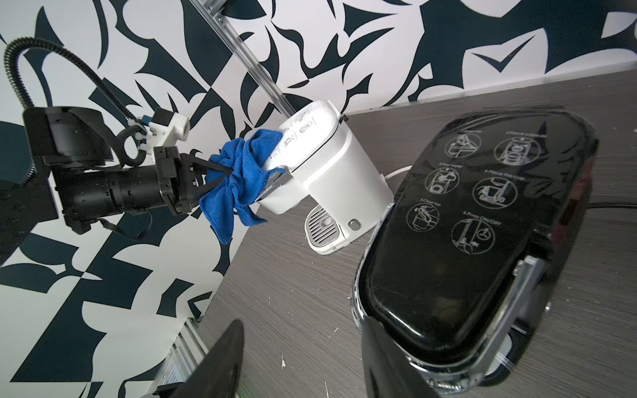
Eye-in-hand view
Depth of the white coffee machine at 339,172 from the viewer?
Answer:
335 mm
Give me the depth of the crumpled blue cloth at 241,179.
Answer:
349 mm
I want to know how far the black coffee machine at 465,224 is from the camera.
Answer:
146 mm
How far does the spot at 352,251 lie from the point of view of this shot?
Answer:
455 mm
In this picture, how far from the camera is the spot at 317,365?
Answer:
396 mm
hey which is further back, the spot at 250,215 or the spot at 415,318
Answer:
The spot at 250,215
Estimate the real-world distance between the spot at 565,285 and the black coffee machine at 465,224.
Answer:
250 mm
Compare the depth of the spot at 196,62 and the spot at 486,217; which is closer to the camera?
Answer:
The spot at 486,217
